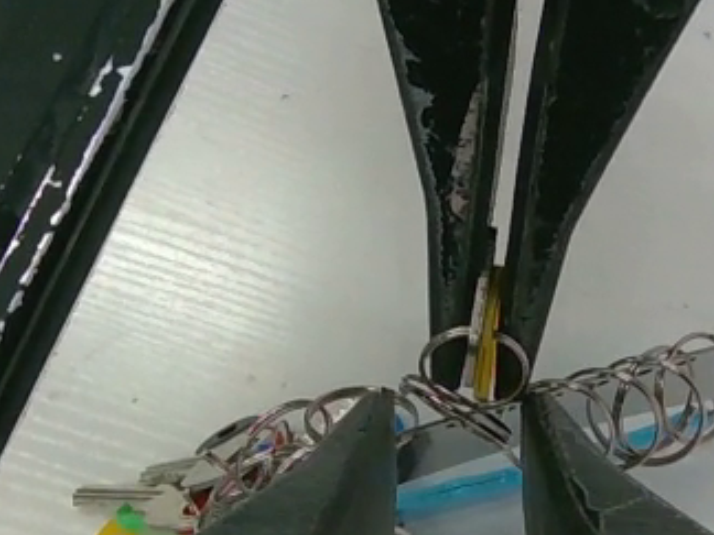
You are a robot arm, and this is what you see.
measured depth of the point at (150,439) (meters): 0.264
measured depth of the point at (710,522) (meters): 0.272
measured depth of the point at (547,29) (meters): 0.103
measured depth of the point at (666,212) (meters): 0.306
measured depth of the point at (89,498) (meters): 0.255
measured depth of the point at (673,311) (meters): 0.294
